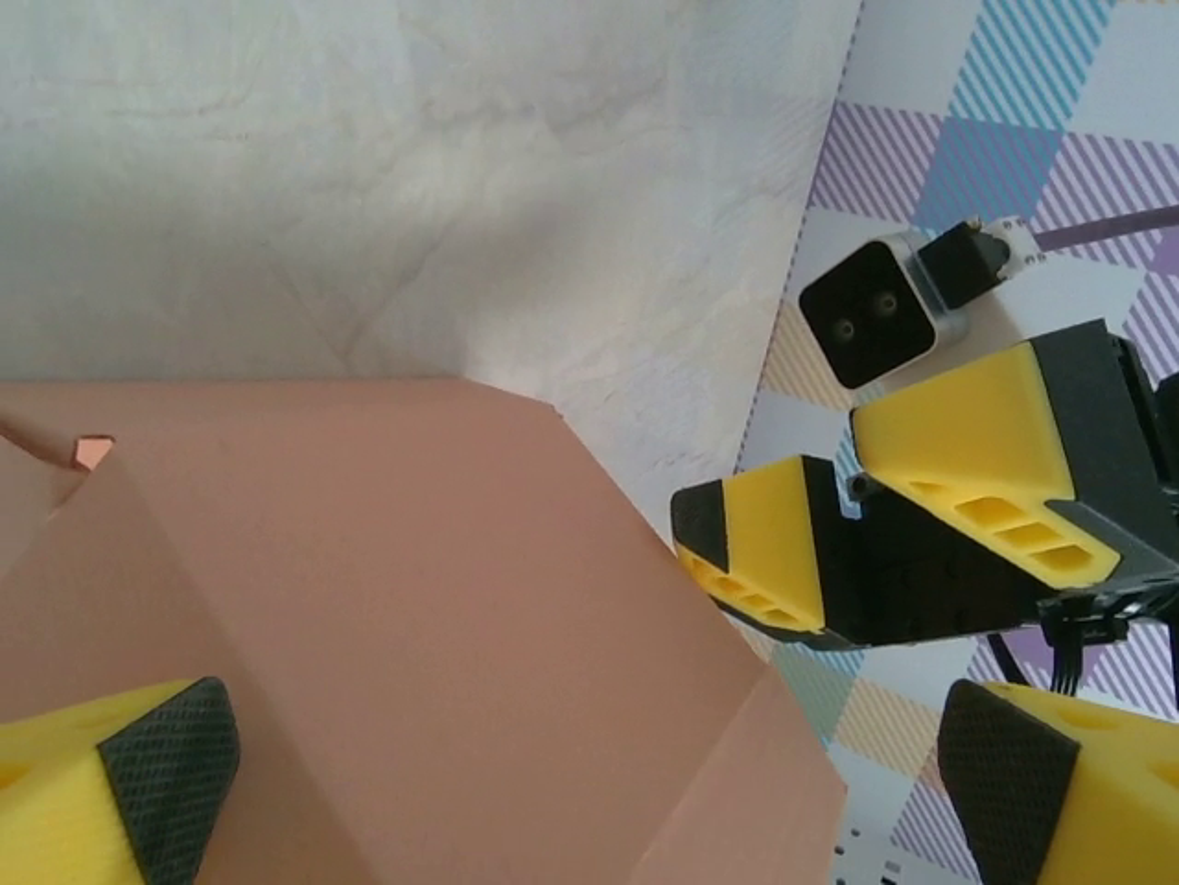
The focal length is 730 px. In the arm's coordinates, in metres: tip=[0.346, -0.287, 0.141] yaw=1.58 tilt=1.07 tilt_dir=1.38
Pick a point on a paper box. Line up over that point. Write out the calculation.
Paper box: pixel (369, 627)
Spot straight below the gripper: (282, 569)
Gap right in the image ≈ 0.004 m
Gap up in the image ≈ -0.011 m
Image right, in the arm's axes = (cos(yaw), sin(yaw)) = (cos(1.58), sin(1.58)) = (-0.009, 1.000)
Image up, in the arm's axes = (-sin(yaw), cos(yaw)) = (-1.000, -0.009)
Move = gap right × image right + gap up × image up = 0.004 × (-0.009, 1.000) + (-0.011) × (-1.000, -0.009) = (0.011, 0.004) m
Target = tip + move = (0.346, -0.287) + (0.011, 0.004) = (0.357, -0.283) m
Distance to move = √(0.011² + 0.004²) = 0.012 m
Lined up to begin with (within 0.02 m)? 0.012 < 0.02, so yes
